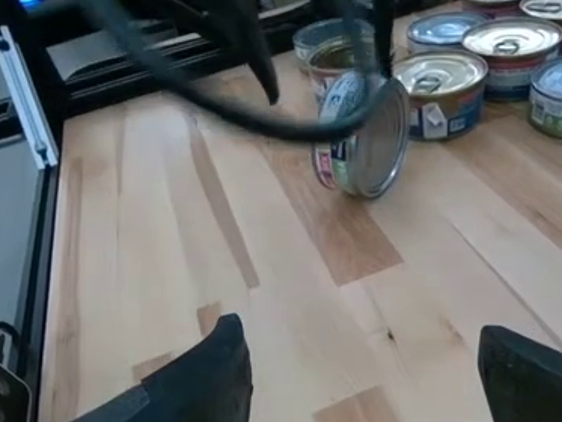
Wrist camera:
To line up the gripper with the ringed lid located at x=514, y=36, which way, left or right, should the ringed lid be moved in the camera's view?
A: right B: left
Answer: B: left
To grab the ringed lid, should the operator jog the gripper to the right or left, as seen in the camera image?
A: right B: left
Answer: A: right
